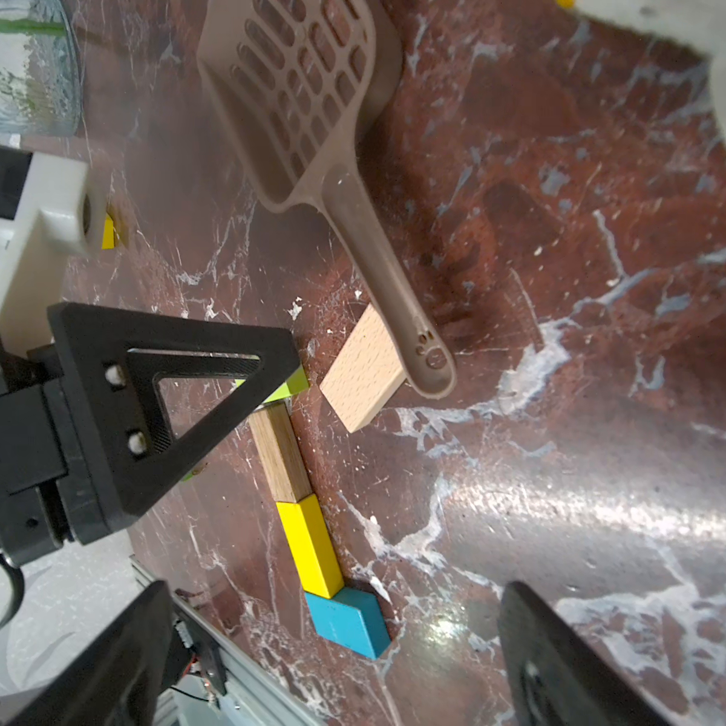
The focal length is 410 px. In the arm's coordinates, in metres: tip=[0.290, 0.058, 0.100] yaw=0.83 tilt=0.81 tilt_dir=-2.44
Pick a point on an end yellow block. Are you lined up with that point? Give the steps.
End yellow block: pixel (304, 523)
Spot straight below the gripper: (517, 440)
Error right in the image: about -0.113 m
Error up in the image: about -0.100 m
Image right, in the arm's axes = (cos(yaw), sin(yaw)) = (cos(0.83), sin(0.83)) = (0.675, 0.738)
Image up, in the arm's axes = (-sin(yaw), cos(yaw)) = (-0.738, 0.675)
Move = error right * image right + error up * image up = -0.113 * (0.675, 0.738) + (-0.100) * (-0.738, 0.675) = (-0.002, -0.151) m
Goal = tip + move = (0.290, 0.058) + (-0.002, -0.151) = (0.288, -0.093) m
Length of the move = sqrt((-0.002)^2 + (-0.151)^2) = 0.151 m
Lined up (within 0.02 m)? 0.151 >= 0.02, so no
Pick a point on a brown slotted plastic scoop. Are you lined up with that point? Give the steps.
Brown slotted plastic scoop: pixel (300, 64)
Spot straight below the gripper: (517, 440)
Error right in the image: about -0.121 m
Error up in the image: about 0.134 m
Image right, in the arm's axes = (cos(yaw), sin(yaw)) = (cos(0.83), sin(0.83)) = (0.675, 0.738)
Image up, in the arm's axes = (-sin(yaw), cos(yaw)) = (-0.738, 0.675)
Move = error right * image right + error up * image up = -0.121 * (0.675, 0.738) + 0.134 * (-0.738, 0.675) = (-0.181, 0.001) m
Goal = tip + move = (0.290, 0.058) + (-0.181, 0.001) = (0.109, 0.059) m
Length of the move = sqrt((-0.181)^2 + 0.001^2) = 0.181 m
Lined up (within 0.02 m)? 0.181 >= 0.02, so no
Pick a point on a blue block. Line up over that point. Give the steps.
Blue block: pixel (348, 618)
Spot straight below the gripper: (517, 440)
Error right in the image: about -0.074 m
Error up in the image: about -0.142 m
Image right, in the arm's axes = (cos(yaw), sin(yaw)) = (cos(0.83), sin(0.83)) = (0.675, 0.738)
Image up, in the arm's axes = (-sin(yaw), cos(yaw)) = (-0.738, 0.675)
Move = error right * image right + error up * image up = -0.074 * (0.675, 0.738) + (-0.142) * (-0.738, 0.675) = (0.055, -0.150) m
Goal = tip + move = (0.290, 0.058) + (0.055, -0.150) = (0.345, -0.092) m
Length of the move = sqrt(0.055^2 + (-0.150)^2) = 0.160 m
Already lined up (within 0.02 m)? 0.160 >= 0.02, so no
